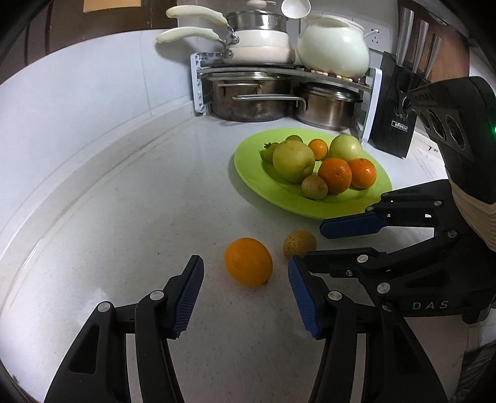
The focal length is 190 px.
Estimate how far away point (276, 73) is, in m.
0.310
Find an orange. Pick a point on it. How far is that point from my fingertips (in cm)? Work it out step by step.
Where the fingertips would meet: at (245, 260), depth ≈ 13.1 cm
Orange: at (247, 259), depth ≈ 12.6 cm
Ahead = object depth - fingertip depth = 12.6 - 13.1 = -0.5 cm
Right of the fingertips ≈ 0.1 cm
Down from the fingertips ≈ -0.2 cm
Total distance = sqrt(ahead^2 + right^2 + down^2) = sqrt((-0.5)^2 + 0.1^2 + (-0.2)^2) = 0.5 cm
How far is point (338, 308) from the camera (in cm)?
6.4
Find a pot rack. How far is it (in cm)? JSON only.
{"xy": [204, 62], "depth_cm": 34.3}
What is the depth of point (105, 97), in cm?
21.3
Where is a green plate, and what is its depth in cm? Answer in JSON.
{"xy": [260, 177], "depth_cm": 21.4}
